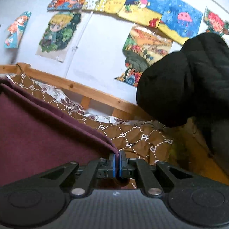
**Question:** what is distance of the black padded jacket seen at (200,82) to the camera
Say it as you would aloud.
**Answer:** Twelve inches

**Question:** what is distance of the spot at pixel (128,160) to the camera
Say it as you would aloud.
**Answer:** Four inches

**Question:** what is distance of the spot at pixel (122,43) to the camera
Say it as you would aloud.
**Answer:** Twenty-six inches

